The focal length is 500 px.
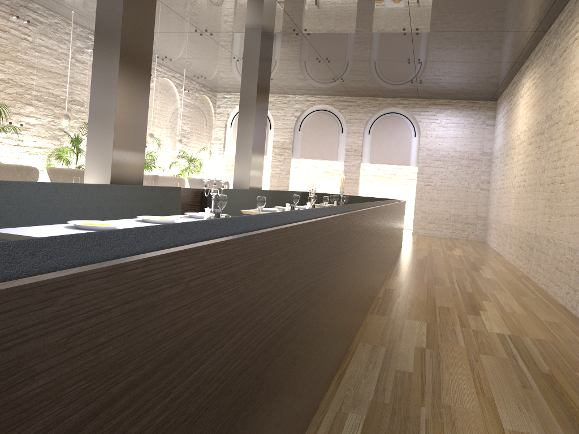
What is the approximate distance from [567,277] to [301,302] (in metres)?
4.83

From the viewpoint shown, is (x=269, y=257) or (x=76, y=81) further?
(x=76, y=81)

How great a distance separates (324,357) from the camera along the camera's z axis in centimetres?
261

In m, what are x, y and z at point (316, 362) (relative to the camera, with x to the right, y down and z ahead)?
(0.13, 0.80, 2.39)

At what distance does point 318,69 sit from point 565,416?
9.96 meters

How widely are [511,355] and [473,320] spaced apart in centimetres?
97

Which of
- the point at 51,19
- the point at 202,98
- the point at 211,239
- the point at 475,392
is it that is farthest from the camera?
the point at 202,98

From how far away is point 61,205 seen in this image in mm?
3750

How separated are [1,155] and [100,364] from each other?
8558 mm

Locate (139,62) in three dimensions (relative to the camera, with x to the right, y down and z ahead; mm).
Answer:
(-1603, -1433, 5371)

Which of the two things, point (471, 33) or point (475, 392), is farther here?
point (471, 33)

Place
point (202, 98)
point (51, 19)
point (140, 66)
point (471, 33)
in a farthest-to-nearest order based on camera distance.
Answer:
point (202, 98)
point (51, 19)
point (471, 33)
point (140, 66)

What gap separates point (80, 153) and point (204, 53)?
374cm

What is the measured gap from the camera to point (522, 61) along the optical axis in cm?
970

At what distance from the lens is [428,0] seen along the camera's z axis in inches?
277

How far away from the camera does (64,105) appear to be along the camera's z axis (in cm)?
932

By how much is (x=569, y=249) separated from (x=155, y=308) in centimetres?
589

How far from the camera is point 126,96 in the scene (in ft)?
17.1

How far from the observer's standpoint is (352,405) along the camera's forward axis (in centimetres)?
262

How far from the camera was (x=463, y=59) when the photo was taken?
984cm

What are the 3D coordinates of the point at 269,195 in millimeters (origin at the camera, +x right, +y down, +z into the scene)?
(-338, -13, 8681)

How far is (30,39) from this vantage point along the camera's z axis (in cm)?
842
